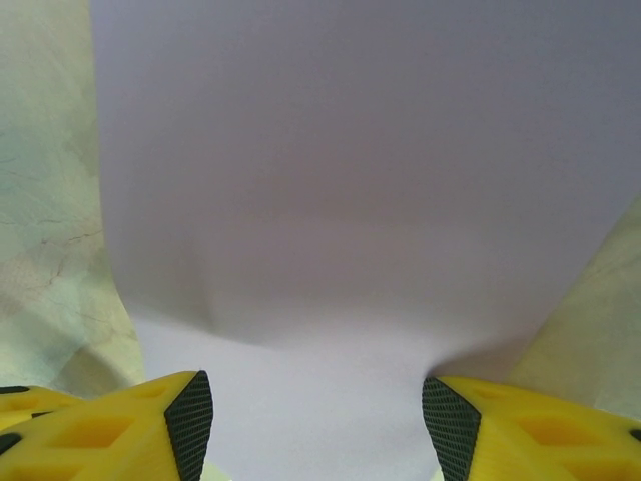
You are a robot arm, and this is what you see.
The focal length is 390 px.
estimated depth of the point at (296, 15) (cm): 6.2
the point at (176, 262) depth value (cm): 10.3
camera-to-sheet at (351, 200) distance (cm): 7.4
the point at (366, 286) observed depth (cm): 8.3
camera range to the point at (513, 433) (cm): 6.2
